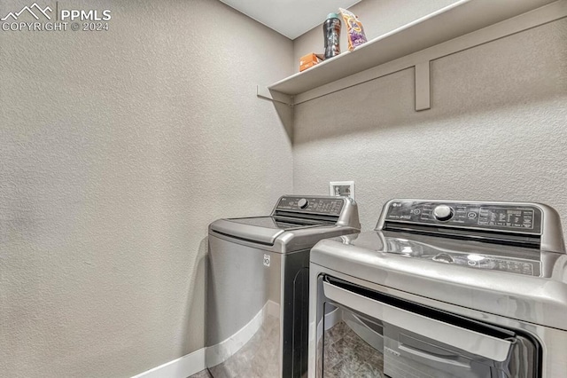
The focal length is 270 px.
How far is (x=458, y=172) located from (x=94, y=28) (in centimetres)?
184

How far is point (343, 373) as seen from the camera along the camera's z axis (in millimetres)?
850

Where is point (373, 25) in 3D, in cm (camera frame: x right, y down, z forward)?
(54, -97, 160)

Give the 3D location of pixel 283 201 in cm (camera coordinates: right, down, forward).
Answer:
(0, 9, 178)

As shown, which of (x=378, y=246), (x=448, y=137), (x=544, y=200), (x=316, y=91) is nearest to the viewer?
(x=378, y=246)

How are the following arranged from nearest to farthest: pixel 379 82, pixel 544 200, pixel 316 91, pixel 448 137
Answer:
pixel 544 200, pixel 448 137, pixel 379 82, pixel 316 91

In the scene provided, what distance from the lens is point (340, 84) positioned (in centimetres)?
174

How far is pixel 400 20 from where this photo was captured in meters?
1.48

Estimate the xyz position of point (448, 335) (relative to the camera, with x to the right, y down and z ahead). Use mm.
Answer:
(369, 327, 599)

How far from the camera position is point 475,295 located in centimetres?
55

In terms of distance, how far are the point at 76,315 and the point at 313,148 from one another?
1604 millimetres

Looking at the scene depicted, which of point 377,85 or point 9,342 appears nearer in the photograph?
point 9,342

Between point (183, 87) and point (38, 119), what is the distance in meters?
0.67

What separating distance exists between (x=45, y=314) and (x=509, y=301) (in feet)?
5.21

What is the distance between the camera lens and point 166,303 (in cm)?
145

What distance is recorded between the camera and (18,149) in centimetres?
108

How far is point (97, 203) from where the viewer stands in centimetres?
125

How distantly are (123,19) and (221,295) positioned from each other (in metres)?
1.45

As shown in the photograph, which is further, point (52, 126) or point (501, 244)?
point (52, 126)

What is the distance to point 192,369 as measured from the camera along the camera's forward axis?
1520mm

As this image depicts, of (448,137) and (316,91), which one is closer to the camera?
(448,137)

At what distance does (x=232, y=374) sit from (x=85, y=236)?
0.93 meters

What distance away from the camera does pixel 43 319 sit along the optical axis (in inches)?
44.1
